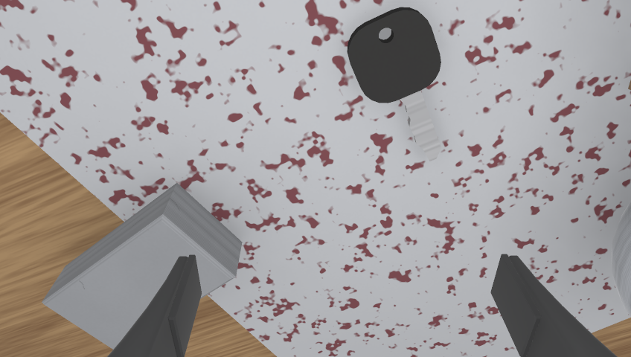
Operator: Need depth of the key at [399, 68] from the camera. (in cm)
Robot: About 12.5 cm.
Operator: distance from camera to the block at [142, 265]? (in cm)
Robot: About 13.9 cm.
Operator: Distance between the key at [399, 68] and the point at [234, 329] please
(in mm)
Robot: About 122 mm.
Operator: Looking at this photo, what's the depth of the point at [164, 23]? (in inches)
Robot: About 4.8 in.
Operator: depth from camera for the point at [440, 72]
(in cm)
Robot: About 13.0 cm.
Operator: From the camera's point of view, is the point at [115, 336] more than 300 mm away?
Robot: No.
